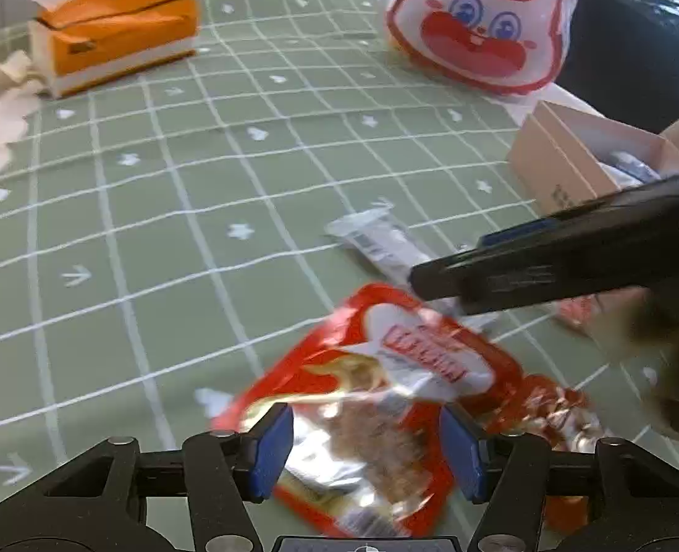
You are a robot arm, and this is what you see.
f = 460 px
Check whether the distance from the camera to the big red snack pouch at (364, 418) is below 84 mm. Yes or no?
no
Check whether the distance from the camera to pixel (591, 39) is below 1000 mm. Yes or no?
no
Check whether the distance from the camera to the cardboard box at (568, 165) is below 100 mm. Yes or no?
no
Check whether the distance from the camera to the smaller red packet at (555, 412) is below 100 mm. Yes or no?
no
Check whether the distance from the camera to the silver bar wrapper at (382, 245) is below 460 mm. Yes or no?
yes
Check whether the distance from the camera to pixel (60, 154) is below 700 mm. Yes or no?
yes
